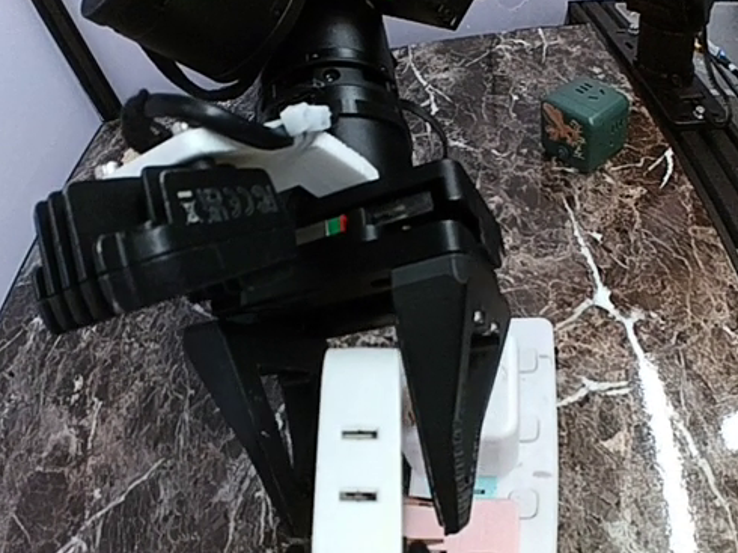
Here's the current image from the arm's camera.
Input: Tell me which of the surface at (134, 400) and the surface at (252, 73) is more distant from the lens.
Output: The surface at (134, 400)
Input: Check which of the surface at (533, 490) and the surface at (311, 502) is farther from the camera.
Output: The surface at (533, 490)
Input: camera to the surface at (356, 164) distance pls
Report lengths in inches.
Output: 5.8 inches
Input: Which one's further back, the surface at (51, 359) or the surface at (550, 347)?
Output: The surface at (51, 359)
Input: How far apart are the surface at (550, 347) and the surface at (533, 490) in real space, point to point? Report lengths in inches.
Output: 3.4 inches
Input: How far do you reckon the surface at (356, 164) is from the surface at (252, 73)? Report lengths in inches.
Output: 2.1 inches
Input: how far away is the surface at (311, 502) from the surface at (51, 359)
Report lengths in inches.
Output: 14.5 inches
